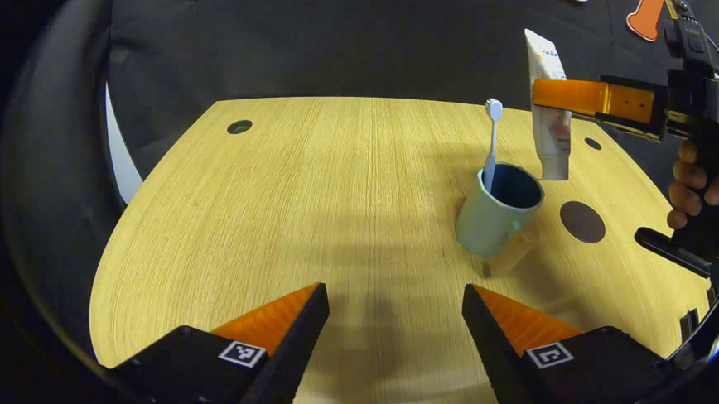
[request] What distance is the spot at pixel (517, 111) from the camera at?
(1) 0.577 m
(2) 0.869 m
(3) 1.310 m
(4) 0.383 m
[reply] (1) 0.577 m
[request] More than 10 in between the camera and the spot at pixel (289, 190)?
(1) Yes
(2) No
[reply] (1) Yes
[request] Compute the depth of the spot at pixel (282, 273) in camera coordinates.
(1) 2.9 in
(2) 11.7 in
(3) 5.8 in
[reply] (2) 11.7 in
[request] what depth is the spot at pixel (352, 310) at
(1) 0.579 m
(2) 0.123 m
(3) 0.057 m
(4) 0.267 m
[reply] (4) 0.267 m
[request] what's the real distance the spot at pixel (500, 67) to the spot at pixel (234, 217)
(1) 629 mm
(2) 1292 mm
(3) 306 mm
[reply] (1) 629 mm
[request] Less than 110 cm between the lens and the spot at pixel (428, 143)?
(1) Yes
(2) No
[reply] (1) Yes
